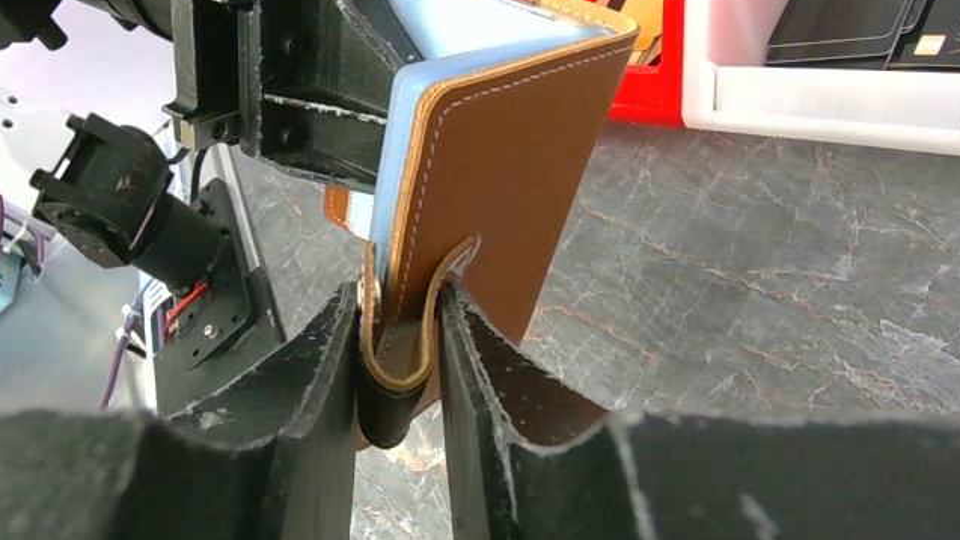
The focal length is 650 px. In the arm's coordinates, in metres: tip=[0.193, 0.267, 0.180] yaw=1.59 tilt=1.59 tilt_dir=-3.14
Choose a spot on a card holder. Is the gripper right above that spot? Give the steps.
Card holder: at (510, 119)
Where the gripper would land: (645, 498)
Offset right in the picture ≈ 0.040 m (measured in the arm's xy plane; from this camera angle, the point appears left of the landing spot)
Offset up in the picture ≈ 0.016 m
Picture right, in the arm's axes = (cos(yaw), sin(yaw)) = (cos(1.59), sin(1.59)) = (-0.019, 1.000)
Picture up, in the arm's axes = (-sin(yaw), cos(yaw)) = (-1.000, -0.019)
Move = offset right · picture right + offset up · picture up = 0.040 · (-0.019, 1.000) + 0.016 · (-1.000, -0.019) = (-0.017, 0.040) m
New position = tip + move = (0.193, 0.267) + (-0.017, 0.040) = (0.176, 0.307) m
Length of the move = √((-0.017)² + 0.040²) = 0.043 m
Lined up (within 0.02 m)? 0.043 ≥ 0.02, so no
